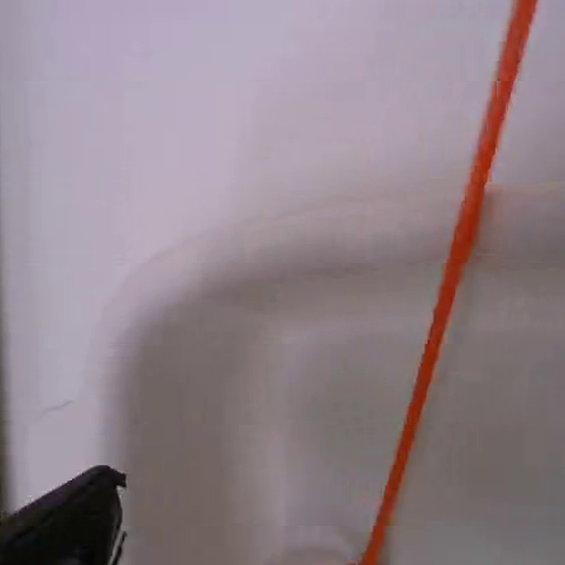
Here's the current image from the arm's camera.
How much space is there between your fingertips and the shallow white plastic dish at (253, 363)? -> ~6.3 cm
